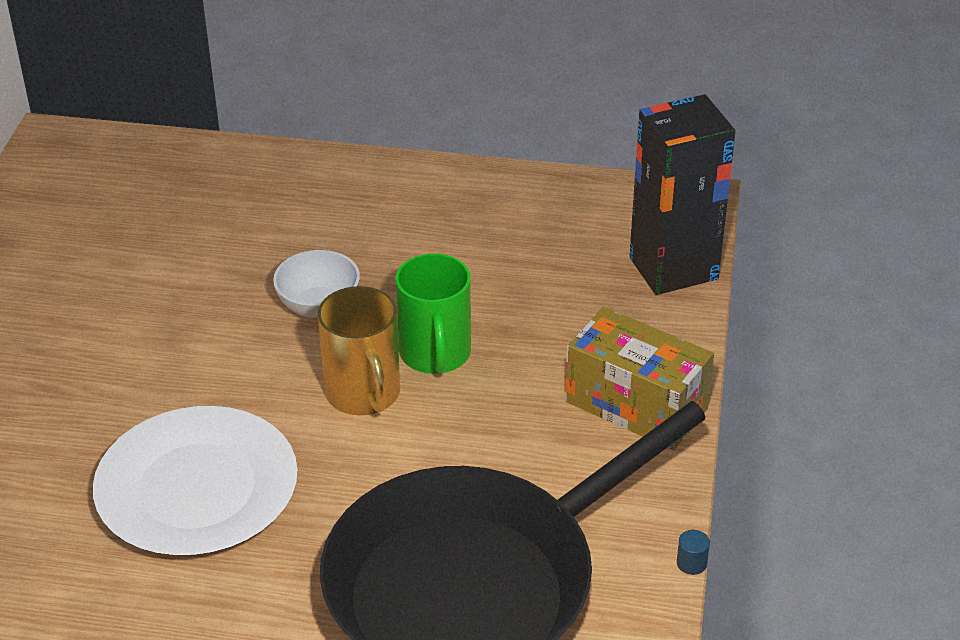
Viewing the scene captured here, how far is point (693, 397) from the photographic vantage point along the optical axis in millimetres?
1678

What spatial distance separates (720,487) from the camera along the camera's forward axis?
2927 mm

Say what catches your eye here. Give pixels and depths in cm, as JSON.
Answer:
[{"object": "box", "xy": [680, 193], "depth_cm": 177.8}, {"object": "cylinder", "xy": [693, 552], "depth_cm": 155.3}]

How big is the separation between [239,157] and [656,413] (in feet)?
2.158

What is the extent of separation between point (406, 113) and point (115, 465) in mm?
2178

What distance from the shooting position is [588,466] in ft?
5.496

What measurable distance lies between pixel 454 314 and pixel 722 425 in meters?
1.398

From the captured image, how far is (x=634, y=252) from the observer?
74.44 inches

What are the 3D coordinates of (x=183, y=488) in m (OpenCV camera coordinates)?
(-0.283, 0.161, 1.651)

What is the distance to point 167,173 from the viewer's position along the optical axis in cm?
203.0

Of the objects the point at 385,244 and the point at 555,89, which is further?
the point at 555,89

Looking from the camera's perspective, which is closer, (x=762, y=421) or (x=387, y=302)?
(x=387, y=302)

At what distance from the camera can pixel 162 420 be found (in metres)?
1.705

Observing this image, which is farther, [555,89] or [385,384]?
[555,89]

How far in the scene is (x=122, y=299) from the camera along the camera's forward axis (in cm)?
186.2

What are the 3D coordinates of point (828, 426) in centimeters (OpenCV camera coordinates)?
(61.1, 18.7, 303.4)

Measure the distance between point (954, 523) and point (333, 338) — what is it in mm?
1547

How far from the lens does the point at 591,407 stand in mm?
1723
